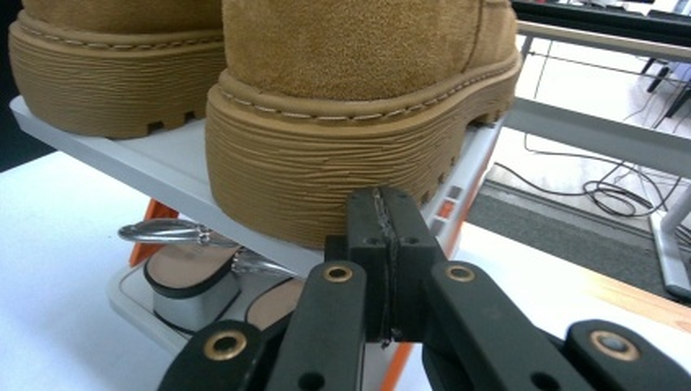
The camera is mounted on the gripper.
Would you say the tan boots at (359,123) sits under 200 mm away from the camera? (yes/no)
Yes.
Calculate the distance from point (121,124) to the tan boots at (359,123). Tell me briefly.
The distance of point (121,124) from the tan boots at (359,123) is about 122 mm.
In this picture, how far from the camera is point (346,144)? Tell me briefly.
Point (346,144) appears at a camera distance of 110 mm.
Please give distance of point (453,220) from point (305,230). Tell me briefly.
Measured point to point, point (453,220) and point (305,230) are 55 mm apart.
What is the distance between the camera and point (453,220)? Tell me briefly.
In this image, the depth of point (453,220) is roughly 126 mm.
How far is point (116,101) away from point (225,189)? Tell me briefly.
The distance of point (116,101) from point (225,189) is about 81 mm.
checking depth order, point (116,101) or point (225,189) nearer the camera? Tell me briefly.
For point (116,101) versus point (225,189), closer to the camera is point (225,189).
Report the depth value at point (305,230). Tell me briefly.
Point (305,230) has a depth from the camera of 102 mm.
